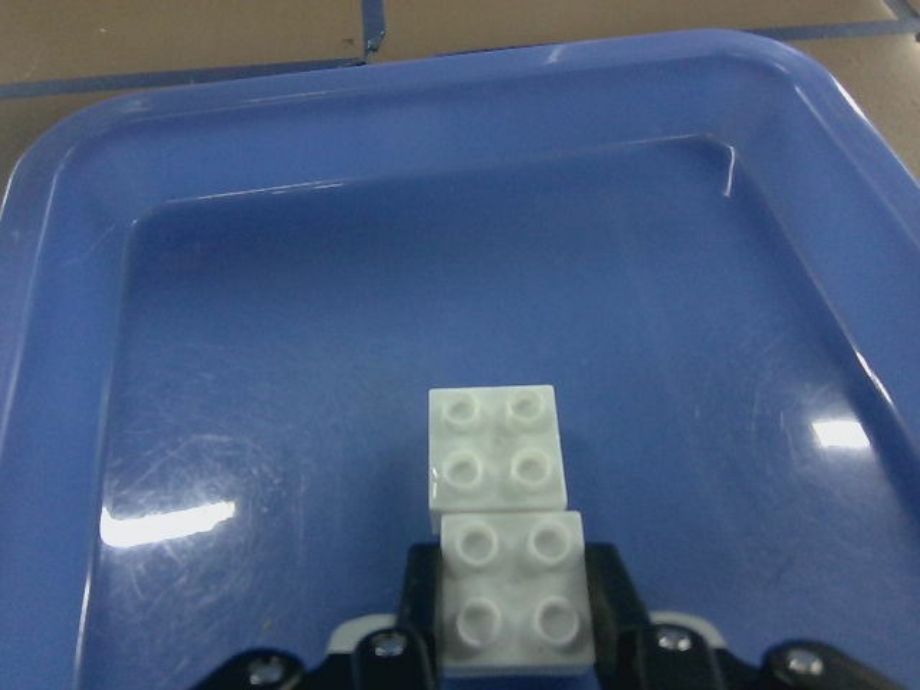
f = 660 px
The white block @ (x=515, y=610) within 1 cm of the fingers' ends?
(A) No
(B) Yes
A
